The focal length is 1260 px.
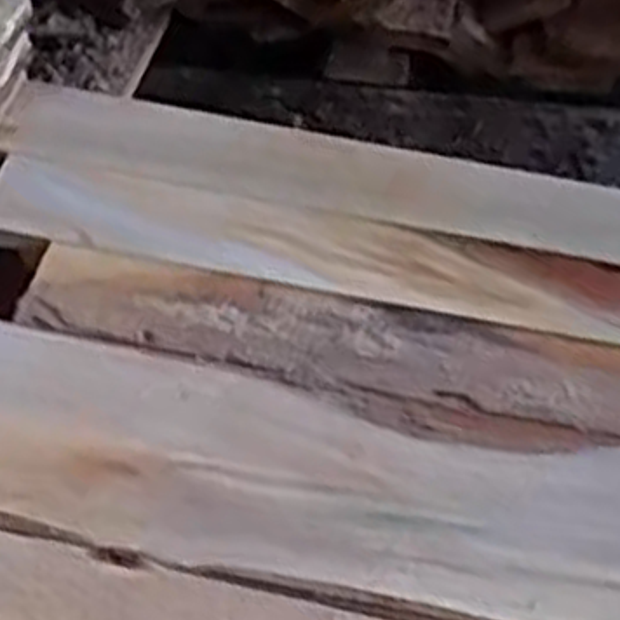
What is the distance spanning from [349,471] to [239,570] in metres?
0.083

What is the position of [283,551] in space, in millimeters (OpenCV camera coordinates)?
(-14, 125, 659)

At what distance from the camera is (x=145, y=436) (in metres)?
0.694

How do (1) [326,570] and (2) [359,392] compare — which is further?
(2) [359,392]

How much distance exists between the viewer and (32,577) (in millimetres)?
646

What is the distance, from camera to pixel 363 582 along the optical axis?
25.64 inches

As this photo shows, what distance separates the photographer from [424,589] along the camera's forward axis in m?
0.650

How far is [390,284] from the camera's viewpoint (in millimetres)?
770

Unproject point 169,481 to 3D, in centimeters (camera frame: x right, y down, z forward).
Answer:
(-7.5, 9.1, 67.9)

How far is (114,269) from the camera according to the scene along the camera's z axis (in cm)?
76.7

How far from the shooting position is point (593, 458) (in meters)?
0.705

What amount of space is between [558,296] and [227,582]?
27.4 cm

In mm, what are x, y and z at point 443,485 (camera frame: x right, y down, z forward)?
(73, 95, 690)

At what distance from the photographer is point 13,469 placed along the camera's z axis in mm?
677

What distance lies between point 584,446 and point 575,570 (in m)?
0.077

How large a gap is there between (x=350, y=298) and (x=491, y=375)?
3.84 inches

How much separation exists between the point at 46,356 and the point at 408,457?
0.213 m

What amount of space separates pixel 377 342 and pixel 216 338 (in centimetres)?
9.4

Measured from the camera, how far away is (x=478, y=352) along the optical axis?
740mm
